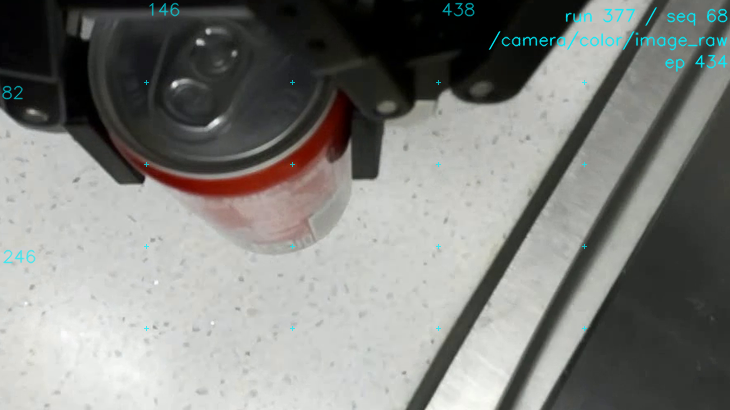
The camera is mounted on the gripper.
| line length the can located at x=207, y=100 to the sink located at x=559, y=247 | 17.1 centimetres |
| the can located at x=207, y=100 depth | 13.6 centimetres |
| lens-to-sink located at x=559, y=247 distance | 25.3 centimetres |
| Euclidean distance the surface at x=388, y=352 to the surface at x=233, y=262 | 7.7 centimetres |
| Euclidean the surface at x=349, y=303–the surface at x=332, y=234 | 3.1 centimetres |
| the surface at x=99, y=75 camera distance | 13.6 centimetres |
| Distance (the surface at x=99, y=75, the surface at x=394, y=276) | 15.7 centimetres |
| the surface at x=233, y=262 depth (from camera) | 26.1 centimetres |
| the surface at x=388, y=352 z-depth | 25.6 centimetres |
